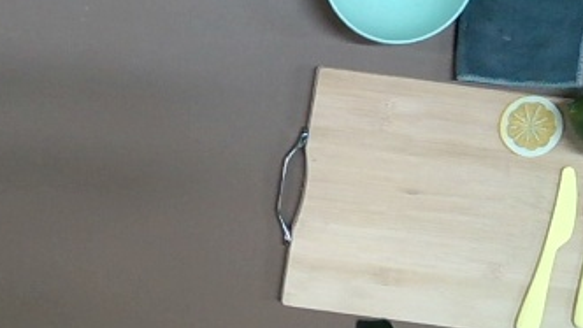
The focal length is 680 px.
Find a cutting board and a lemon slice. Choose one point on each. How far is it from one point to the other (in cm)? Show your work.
Cutting board: at (418, 227), depth ≈ 64.6 cm
Lemon slice: at (532, 125), depth ≈ 62.9 cm
Offset across the image ≈ 14.1 cm
Depth offset = 64.6 − 62.9 = 1.7 cm
Distance = √(offset across the image² + depth offset²) = √(14.1² + 1.7²) = 14.2 cm
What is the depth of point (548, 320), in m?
0.656
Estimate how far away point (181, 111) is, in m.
0.645
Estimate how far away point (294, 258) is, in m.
0.653
